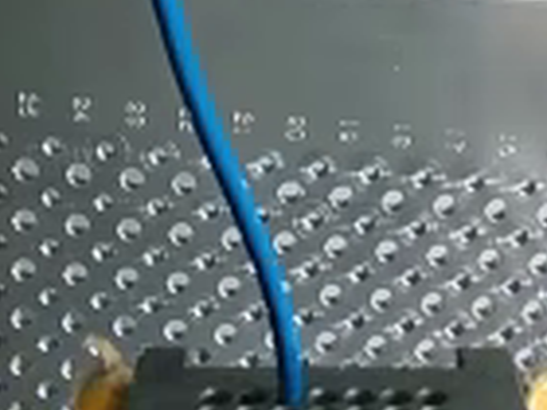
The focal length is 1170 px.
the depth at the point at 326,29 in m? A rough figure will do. 0.43 m.
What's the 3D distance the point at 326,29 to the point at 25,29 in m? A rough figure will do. 0.11 m.
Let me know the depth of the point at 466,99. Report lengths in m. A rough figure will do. 0.44 m.
